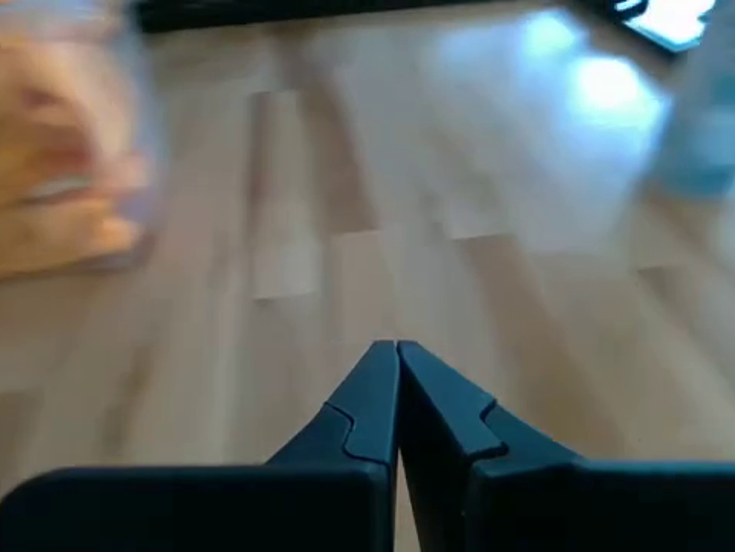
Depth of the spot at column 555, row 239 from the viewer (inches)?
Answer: approximately 12.1 inches
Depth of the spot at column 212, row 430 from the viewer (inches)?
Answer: approximately 8.6 inches
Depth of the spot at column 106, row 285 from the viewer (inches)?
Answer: approximately 11.3 inches
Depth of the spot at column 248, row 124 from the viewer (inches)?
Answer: approximately 17.0 inches
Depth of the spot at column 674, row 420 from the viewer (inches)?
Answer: approximately 8.6 inches
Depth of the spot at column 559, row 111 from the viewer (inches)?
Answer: approximately 17.0 inches
